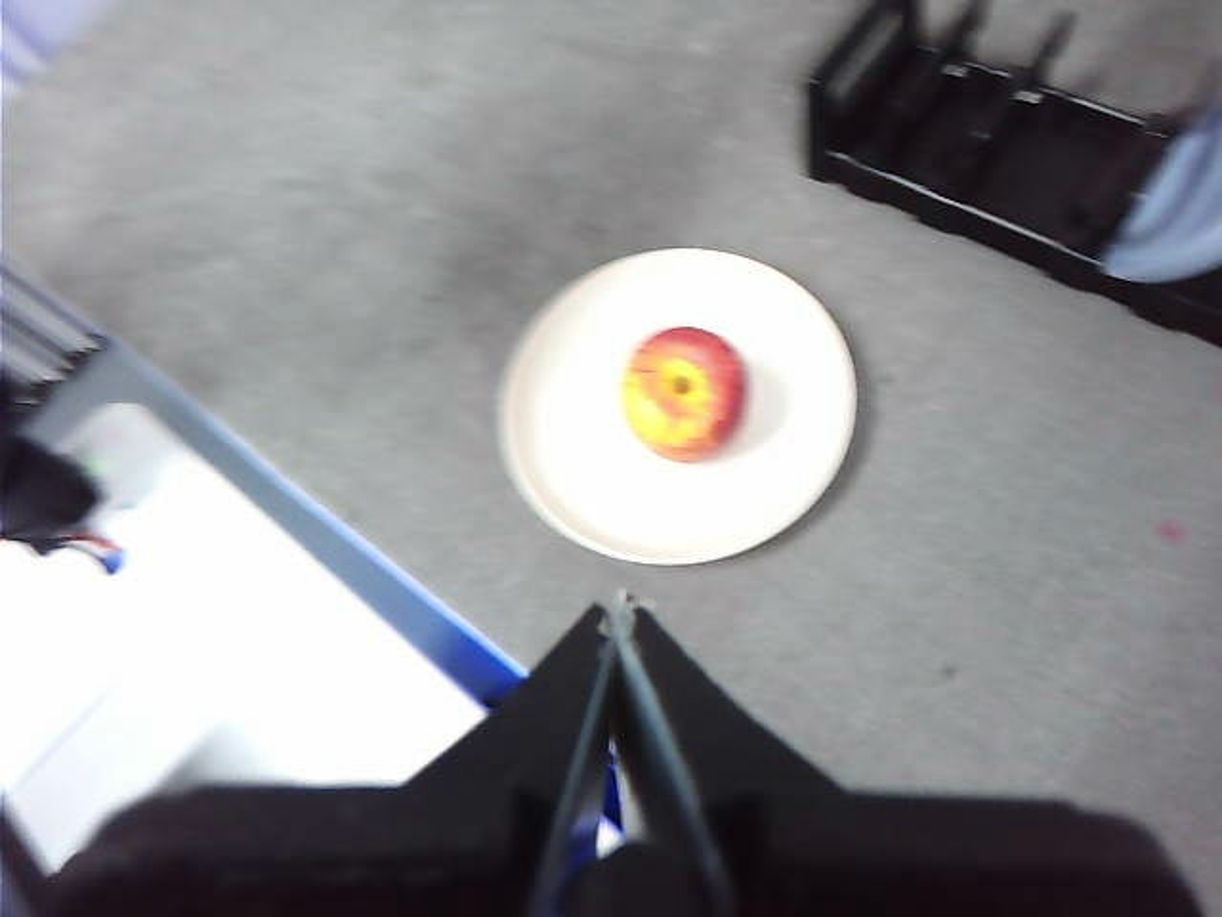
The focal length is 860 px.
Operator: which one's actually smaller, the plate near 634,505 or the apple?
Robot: apple
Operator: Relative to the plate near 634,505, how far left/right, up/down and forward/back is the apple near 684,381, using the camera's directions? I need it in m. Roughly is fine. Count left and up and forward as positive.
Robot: -0.03, 0.07, -0.04
